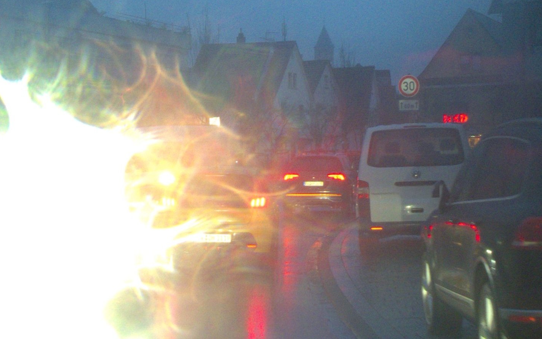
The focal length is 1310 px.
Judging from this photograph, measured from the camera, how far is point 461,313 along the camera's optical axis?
35.7ft

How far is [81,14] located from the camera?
75190mm

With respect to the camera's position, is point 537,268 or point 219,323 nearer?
point 537,268

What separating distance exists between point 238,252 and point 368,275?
6.23ft

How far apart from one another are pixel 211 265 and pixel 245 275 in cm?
48

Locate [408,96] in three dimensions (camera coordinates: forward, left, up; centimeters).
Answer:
(3556, -372, 198)

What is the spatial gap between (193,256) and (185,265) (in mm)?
171

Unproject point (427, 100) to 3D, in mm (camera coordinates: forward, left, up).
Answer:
(35464, -4230, 1852)

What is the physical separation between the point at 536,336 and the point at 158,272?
1077 centimetres

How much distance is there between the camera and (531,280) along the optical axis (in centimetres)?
734

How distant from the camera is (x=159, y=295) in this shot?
17.5 metres

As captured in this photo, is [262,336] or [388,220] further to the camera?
[388,220]

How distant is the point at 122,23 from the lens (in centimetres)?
7911

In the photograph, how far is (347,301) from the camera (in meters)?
13.7

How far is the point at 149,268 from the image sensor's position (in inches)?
695

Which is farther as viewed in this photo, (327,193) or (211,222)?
(327,193)

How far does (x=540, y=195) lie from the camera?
771cm

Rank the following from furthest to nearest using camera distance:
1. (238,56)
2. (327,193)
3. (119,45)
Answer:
(119,45), (238,56), (327,193)

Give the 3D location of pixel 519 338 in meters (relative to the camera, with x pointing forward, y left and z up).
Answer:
(7.52, -1.43, -0.96)

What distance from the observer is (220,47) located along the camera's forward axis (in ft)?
160

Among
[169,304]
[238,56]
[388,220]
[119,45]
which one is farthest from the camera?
[119,45]

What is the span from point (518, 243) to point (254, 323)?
33.6 ft

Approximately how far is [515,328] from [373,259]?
11.5 meters
